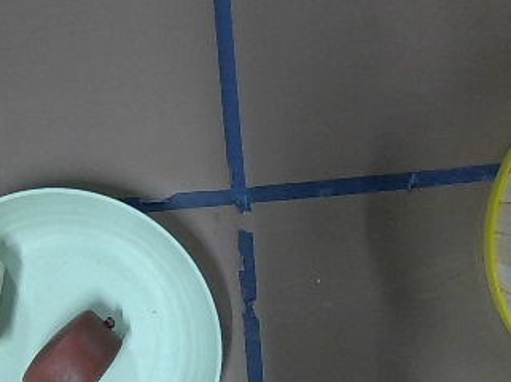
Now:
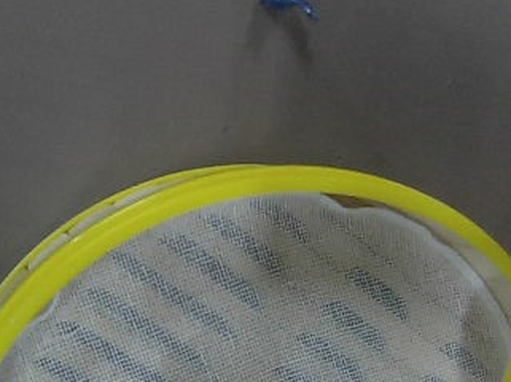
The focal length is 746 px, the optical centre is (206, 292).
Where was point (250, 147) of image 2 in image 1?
out of view
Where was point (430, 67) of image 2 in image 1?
out of view
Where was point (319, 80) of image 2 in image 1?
out of view
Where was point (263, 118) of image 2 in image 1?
out of view
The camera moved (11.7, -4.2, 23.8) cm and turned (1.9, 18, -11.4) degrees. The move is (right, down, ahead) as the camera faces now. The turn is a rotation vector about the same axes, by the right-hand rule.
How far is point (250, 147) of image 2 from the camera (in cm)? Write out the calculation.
Match in image 1: out of view, so can't triangulate
Depth by eye ~ 27.3 cm
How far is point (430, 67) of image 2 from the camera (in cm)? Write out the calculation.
Match in image 1: out of view, so can't triangulate
Depth by eye ~ 28.5 cm
